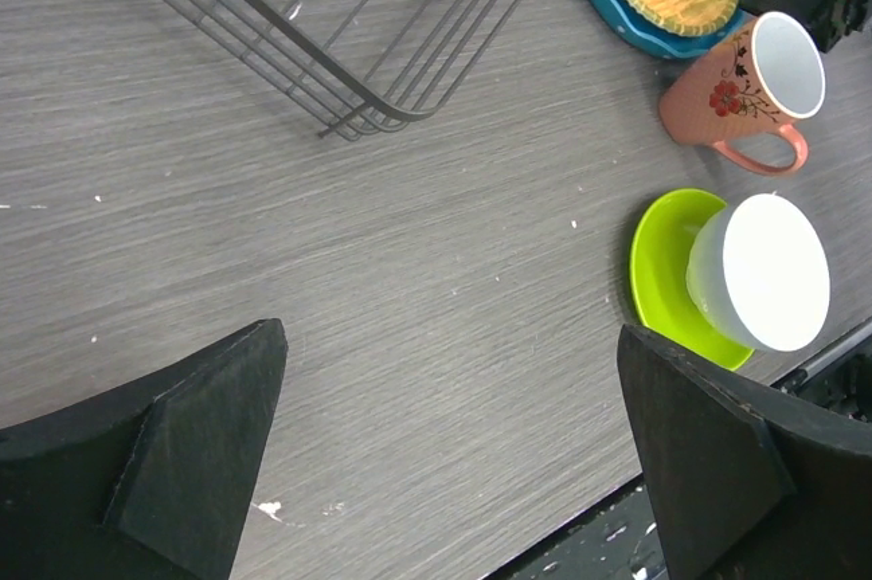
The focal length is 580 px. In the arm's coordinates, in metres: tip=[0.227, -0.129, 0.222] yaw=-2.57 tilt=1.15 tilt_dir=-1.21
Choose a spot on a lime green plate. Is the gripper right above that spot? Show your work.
Lime green plate: pixel (683, 210)
Spot straight below the gripper: (298, 366)
Offset right in the picture ≈ 0.297 m
Offset up in the picture ≈ 0.131 m
Picture right, in the arm's axes = (cos(yaw), sin(yaw)) = (cos(-2.57), sin(-2.57)) = (-0.841, -0.541)
Picture up, in the arm's axes = (-sin(yaw), cos(yaw)) = (0.541, -0.841)
Move = offset right * picture right + offset up * picture up = 0.297 * (-0.841, -0.541) + 0.131 * (0.541, -0.841) = (-0.179, -0.271) m
Goal = tip + move = (0.227, -0.129) + (-0.179, -0.271) = (0.048, -0.400) m
Length of the move = sqrt((-0.179)^2 + (-0.271)^2) = 0.325 m
Lined up (within 0.02 m)? 0.325 >= 0.02, so no
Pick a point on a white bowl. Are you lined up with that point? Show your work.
White bowl: pixel (758, 278)
Spot straight below the gripper: (298, 366)
Offset right in the picture ≈ 0.311 m
Offset up in the picture ≈ 0.065 m
Picture right, in the arm's axes = (cos(yaw), sin(yaw)) = (cos(-2.57), sin(-2.57)) = (-0.841, -0.541)
Picture up, in the arm's axes = (-sin(yaw), cos(yaw)) = (0.541, -0.841)
Move = offset right * picture right + offset up * picture up = 0.311 * (-0.841, -0.541) + 0.065 * (0.541, -0.841) = (-0.226, -0.223) m
Goal = tip + move = (0.227, -0.129) + (-0.226, -0.223) = (0.001, -0.352) m
Length of the move = sqrt((-0.226)^2 + (-0.223)^2) = 0.317 m
Lined up (within 0.02 m)? 0.317 >= 0.02, so no
